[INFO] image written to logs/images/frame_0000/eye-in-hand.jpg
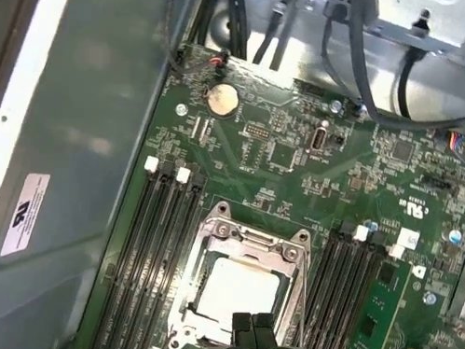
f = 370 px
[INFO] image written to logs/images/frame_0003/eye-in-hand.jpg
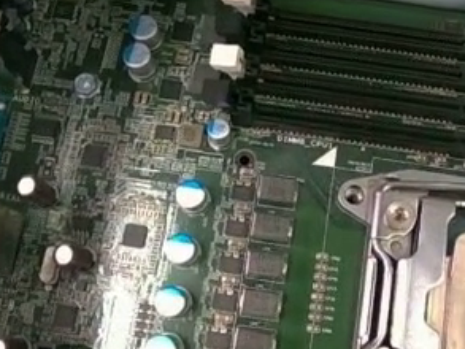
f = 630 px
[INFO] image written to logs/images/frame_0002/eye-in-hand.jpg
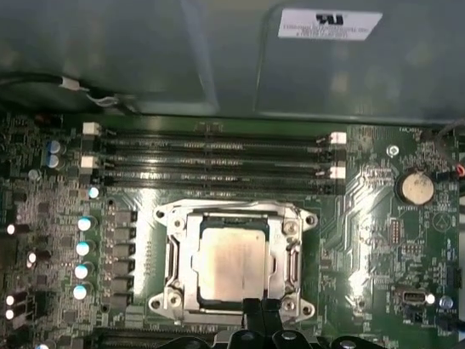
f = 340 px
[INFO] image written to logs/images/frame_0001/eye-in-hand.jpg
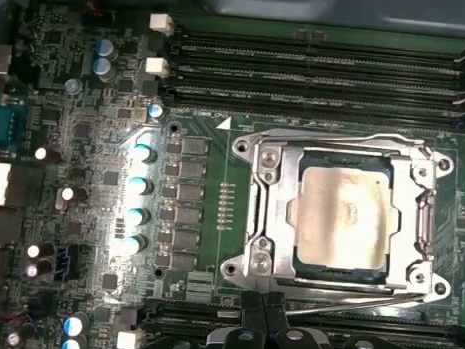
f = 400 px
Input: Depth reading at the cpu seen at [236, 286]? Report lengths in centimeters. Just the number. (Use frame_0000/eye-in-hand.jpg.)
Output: 23.0
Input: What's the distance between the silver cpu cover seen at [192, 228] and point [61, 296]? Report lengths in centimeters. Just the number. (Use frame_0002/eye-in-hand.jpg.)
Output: 9.3
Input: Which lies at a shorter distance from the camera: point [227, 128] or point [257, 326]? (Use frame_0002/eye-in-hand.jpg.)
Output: point [257, 326]
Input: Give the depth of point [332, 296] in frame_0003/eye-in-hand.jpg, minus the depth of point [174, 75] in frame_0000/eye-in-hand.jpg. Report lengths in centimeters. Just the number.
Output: -7.4
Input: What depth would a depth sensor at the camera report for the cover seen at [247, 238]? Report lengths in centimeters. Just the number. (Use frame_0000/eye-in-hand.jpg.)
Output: 23.4
